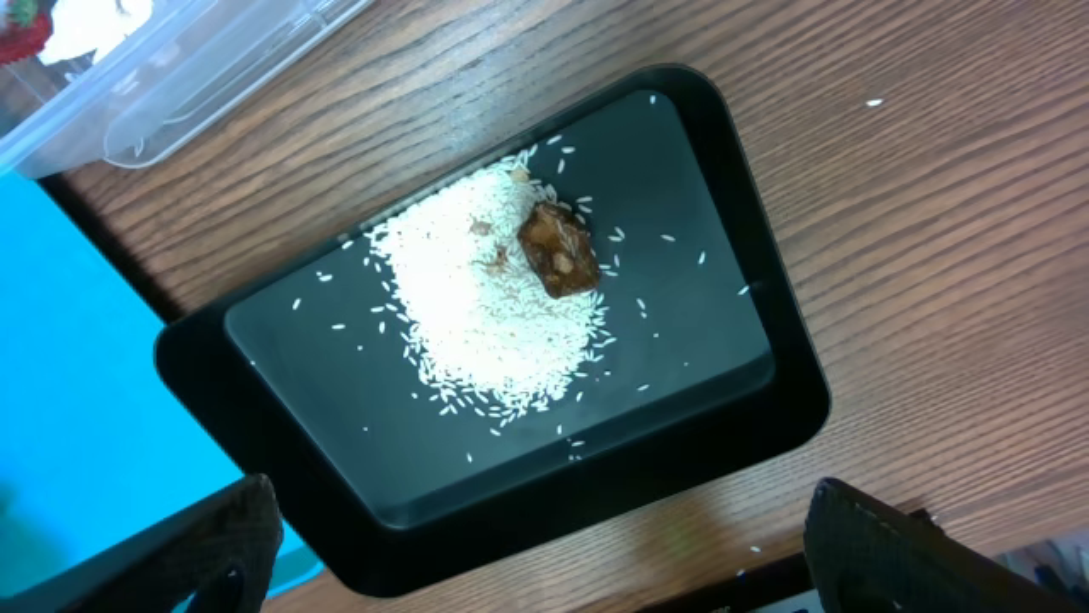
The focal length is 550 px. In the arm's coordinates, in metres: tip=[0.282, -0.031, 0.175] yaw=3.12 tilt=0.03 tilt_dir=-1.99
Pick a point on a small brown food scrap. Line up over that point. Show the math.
Small brown food scrap: pixel (553, 237)
Where the gripper would land: (538, 240)
Offset right in the picture ~ 0.007 m
Offset up in the picture ~ 0.001 m
Picture right, in the arm's axes = (cos(yaw), sin(yaw)) = (cos(3.12), sin(3.12)) = (-1.000, 0.022)
Picture up, in the arm's axes = (-sin(yaw), cos(yaw)) = (-0.022, -1.000)
Move = offset right * picture right + offset up * picture up = 0.007 * (-1.000, 0.022) + 0.001 * (-0.022, -1.000) = (-0.007, -0.001) m
New position = tip + move = (0.282, -0.031) + (-0.007, -0.001) = (0.275, -0.032) m
Length of the move = sqrt((-0.007)**2 + (-0.001)**2) = 0.007 m
Already lined up (within 0.02 m)? 0.007 < 0.02, so yes
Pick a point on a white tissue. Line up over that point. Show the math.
White tissue: pixel (85, 33)
Where the gripper would land: (538, 240)
Offset right in the picture ~ -0.178 m
Offset up in the picture ~ 0.083 m
Picture right, in the arm's axes = (cos(yaw), sin(yaw)) = (cos(3.12), sin(3.12)) = (-1.000, 0.022)
Picture up, in the arm's axes = (-sin(yaw), cos(yaw)) = (-0.022, -1.000)
Move = offset right * picture right + offset up * picture up = -0.178 * (-1.000, 0.022) + 0.083 * (-0.022, -1.000) = (0.176, -0.087) m
New position = tip + move = (0.282, -0.031) + (0.176, -0.087) = (0.458, -0.118) m
Length of the move = sqrt(0.176**2 + (-0.087)**2) = 0.196 m
Already lined up (within 0.02 m)? 0.196 >= 0.02, so no
